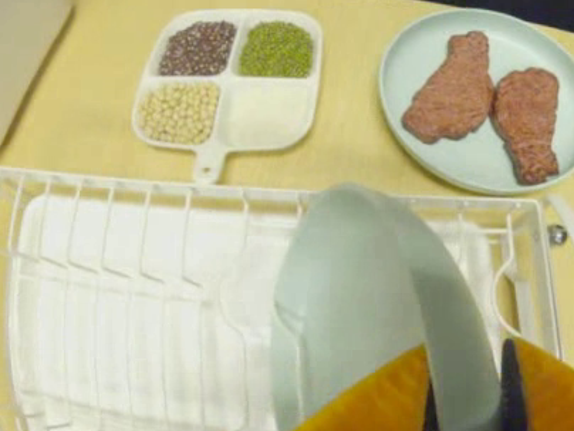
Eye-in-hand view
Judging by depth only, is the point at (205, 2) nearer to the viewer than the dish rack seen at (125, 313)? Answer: No.
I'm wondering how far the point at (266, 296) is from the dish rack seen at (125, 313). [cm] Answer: I get 11.6 centimetres.
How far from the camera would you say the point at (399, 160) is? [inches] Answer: Roughly 14.5 inches.
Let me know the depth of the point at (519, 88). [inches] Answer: Roughly 14.3 inches.
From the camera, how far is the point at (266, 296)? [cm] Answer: 32.4 centimetres, roughly.
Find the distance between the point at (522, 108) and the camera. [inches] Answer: 14.0 inches from the camera.
